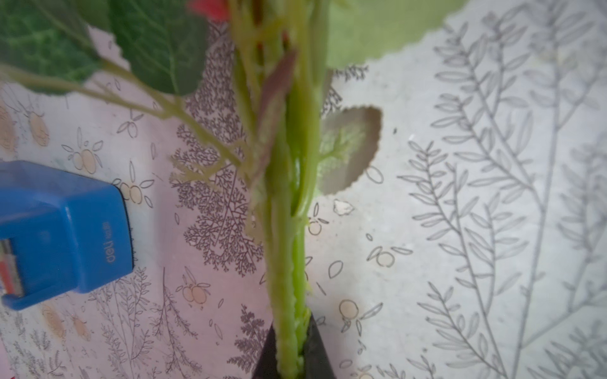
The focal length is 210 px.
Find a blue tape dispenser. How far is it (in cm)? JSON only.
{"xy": [66, 250], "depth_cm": 9.9}
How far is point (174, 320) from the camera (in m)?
0.126
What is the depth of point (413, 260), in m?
0.076
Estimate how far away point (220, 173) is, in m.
0.092
